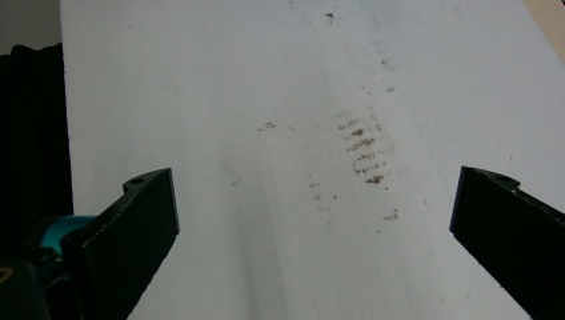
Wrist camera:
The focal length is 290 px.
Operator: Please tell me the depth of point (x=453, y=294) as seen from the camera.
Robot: 23 cm
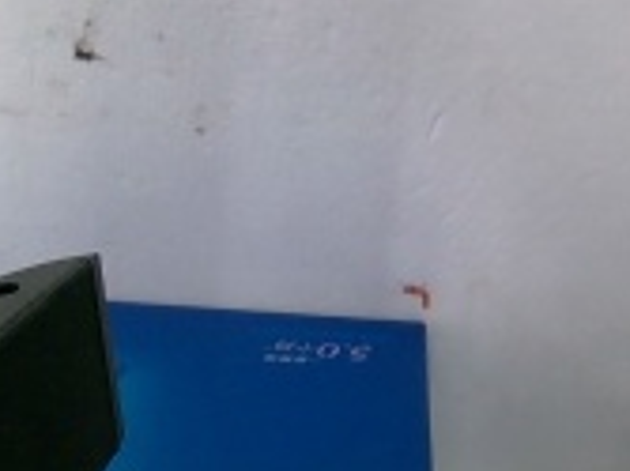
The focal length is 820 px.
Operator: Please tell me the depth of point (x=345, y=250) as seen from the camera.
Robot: 29 cm
